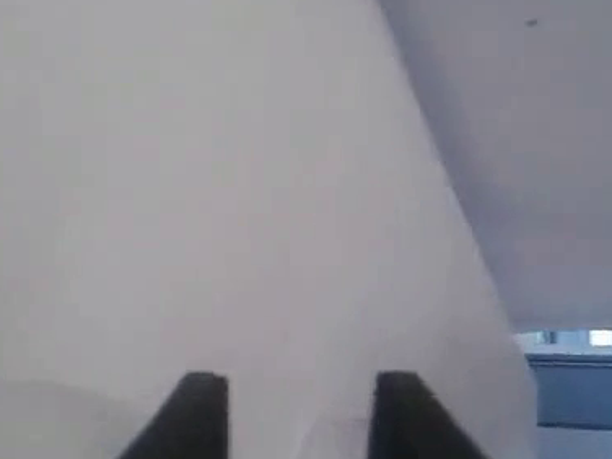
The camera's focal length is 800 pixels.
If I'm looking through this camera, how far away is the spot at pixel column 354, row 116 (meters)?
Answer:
0.521m
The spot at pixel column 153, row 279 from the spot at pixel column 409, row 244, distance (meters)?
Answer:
0.349m
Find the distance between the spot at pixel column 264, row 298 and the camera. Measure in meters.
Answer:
0.370m
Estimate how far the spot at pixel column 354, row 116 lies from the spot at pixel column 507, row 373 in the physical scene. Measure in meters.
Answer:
0.524m
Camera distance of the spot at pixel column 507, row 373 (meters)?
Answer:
0.941m
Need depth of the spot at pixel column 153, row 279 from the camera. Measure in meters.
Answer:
0.293m
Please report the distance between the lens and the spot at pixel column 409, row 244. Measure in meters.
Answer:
0.615m
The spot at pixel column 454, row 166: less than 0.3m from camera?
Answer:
No
